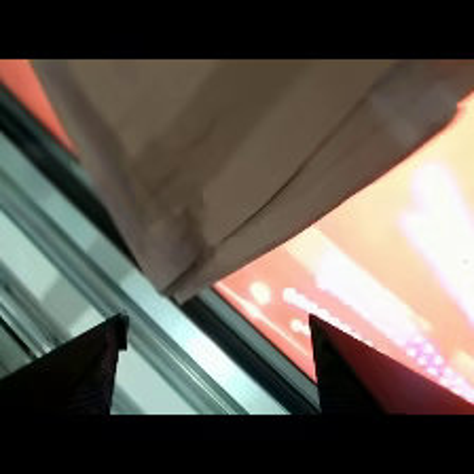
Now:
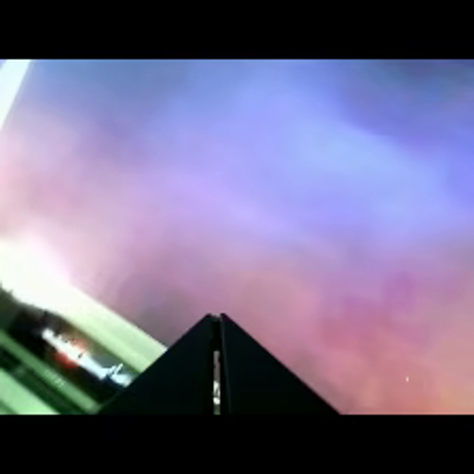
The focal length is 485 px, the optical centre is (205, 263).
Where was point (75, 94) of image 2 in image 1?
out of view
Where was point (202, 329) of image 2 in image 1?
on the gripper
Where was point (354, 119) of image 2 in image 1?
out of view
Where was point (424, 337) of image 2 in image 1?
out of view
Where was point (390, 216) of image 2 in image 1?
out of view
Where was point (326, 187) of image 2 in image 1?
out of view
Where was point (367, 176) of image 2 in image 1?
out of view
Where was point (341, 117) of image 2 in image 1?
out of view
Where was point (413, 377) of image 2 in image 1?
out of view
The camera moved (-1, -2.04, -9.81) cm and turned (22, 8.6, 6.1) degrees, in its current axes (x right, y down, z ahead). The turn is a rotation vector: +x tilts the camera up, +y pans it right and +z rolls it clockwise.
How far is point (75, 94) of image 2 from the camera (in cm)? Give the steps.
Same point in image 1: out of view, so can't triangulate
Depth ≈ 47.8 cm
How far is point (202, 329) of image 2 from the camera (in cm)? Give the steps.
Same point in image 1: it moves with the camera, so can't triangulate
Depth ≈ 15.2 cm
